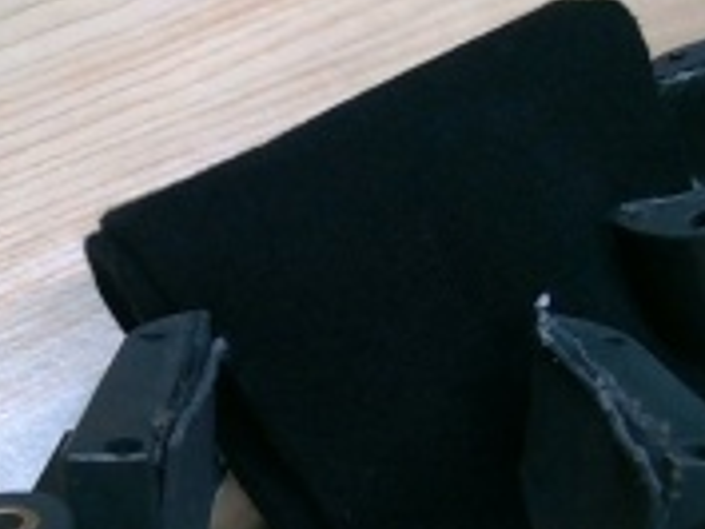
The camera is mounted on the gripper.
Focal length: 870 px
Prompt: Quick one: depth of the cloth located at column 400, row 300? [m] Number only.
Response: 0.104

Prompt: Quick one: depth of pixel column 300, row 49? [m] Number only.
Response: 0.184

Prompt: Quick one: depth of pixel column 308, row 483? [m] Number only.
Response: 0.100

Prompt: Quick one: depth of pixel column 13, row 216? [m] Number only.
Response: 0.142

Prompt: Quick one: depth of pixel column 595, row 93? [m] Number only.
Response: 0.122

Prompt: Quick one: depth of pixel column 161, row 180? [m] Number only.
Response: 0.154

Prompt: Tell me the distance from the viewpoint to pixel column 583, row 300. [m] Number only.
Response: 0.102

